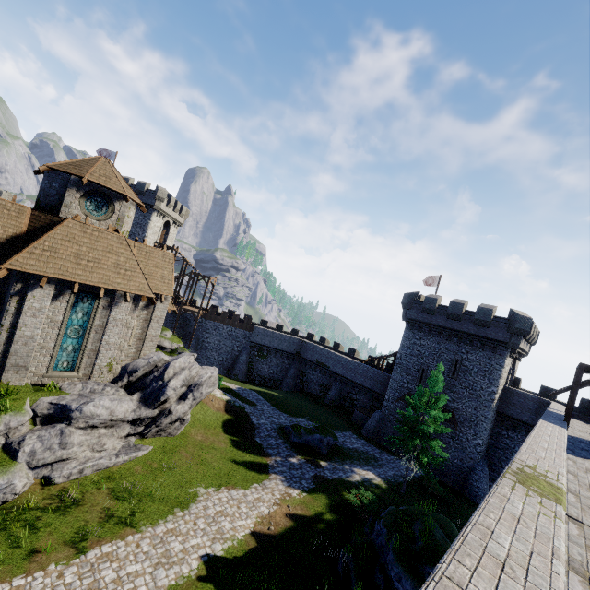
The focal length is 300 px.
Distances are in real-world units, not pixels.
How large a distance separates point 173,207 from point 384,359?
4051 centimetres

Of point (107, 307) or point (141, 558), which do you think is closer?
point (141, 558)

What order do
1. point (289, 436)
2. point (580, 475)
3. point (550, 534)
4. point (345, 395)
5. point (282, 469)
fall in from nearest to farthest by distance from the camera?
point (550, 534) → point (580, 475) → point (282, 469) → point (289, 436) → point (345, 395)

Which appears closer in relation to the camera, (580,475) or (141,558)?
(580,475)

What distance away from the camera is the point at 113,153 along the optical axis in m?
45.4

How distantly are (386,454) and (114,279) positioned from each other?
2920 cm

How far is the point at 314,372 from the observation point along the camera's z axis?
45219mm

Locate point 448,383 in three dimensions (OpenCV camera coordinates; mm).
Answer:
(15447, 8953, 29688)

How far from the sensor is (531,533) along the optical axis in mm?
4125

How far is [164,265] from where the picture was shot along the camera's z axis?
75.9 feet

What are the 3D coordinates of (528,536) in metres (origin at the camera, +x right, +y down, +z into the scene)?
(3.18, 3.29, 4.02)

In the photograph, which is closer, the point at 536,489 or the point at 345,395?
the point at 536,489

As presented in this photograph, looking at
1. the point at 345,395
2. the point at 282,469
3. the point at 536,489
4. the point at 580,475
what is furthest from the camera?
the point at 345,395

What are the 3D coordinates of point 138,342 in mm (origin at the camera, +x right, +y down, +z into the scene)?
(-11703, 3556, 22094)

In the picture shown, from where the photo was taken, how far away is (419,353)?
105ft

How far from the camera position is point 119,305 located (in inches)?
700

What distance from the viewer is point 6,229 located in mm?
16469

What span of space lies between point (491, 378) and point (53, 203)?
3694 cm

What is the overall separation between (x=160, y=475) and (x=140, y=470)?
1162 mm

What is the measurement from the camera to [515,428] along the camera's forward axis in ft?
90.9

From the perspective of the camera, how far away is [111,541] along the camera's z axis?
42.0 ft

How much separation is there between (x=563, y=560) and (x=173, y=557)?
15060 millimetres

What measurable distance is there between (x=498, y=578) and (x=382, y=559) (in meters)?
15.2
